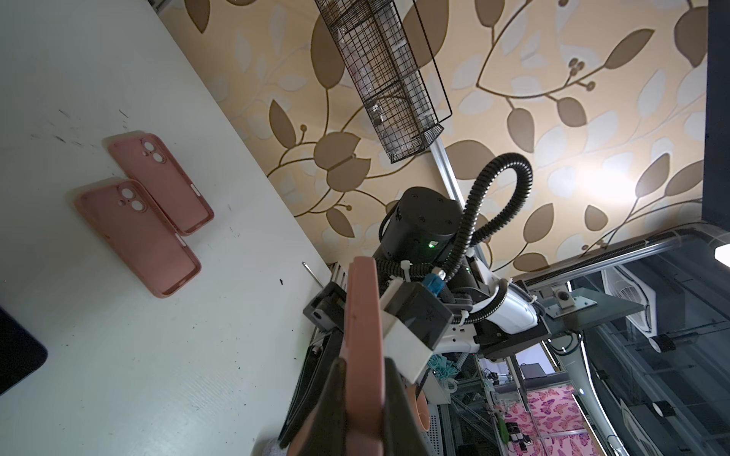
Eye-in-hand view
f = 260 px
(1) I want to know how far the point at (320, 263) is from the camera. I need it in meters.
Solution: Around 0.722 meters
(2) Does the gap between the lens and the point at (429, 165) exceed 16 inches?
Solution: Yep
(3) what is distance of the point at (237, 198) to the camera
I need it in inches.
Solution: Around 20.7 inches
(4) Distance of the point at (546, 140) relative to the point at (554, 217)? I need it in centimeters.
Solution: Around 20.3 centimeters
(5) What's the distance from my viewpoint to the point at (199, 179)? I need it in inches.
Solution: Around 18.1 inches
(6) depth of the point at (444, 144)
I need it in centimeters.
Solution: Around 62.2 centimeters
